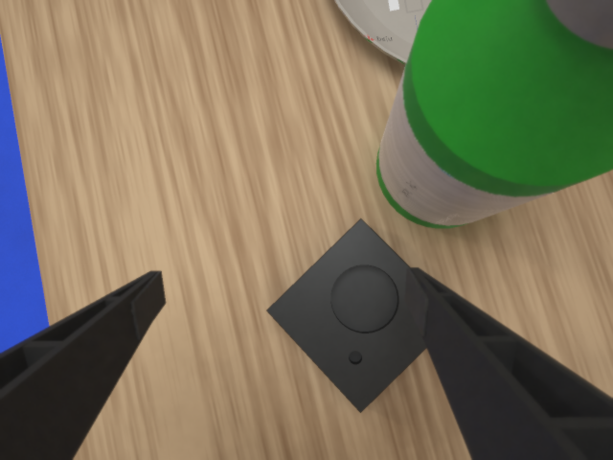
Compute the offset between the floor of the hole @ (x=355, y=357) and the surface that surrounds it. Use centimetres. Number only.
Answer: 0.5
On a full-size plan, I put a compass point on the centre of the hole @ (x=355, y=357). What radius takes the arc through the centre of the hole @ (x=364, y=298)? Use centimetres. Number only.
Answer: 2.7
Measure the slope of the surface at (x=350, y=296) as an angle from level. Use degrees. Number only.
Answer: 0
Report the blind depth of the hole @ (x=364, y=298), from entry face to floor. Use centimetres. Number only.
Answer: 0.5
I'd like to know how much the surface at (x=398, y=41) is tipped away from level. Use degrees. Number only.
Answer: 16
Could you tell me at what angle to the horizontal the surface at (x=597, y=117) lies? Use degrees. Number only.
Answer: 56
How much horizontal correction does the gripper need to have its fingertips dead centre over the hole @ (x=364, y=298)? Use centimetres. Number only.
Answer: 3.3
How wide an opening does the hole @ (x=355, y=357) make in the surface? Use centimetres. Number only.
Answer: 0.6
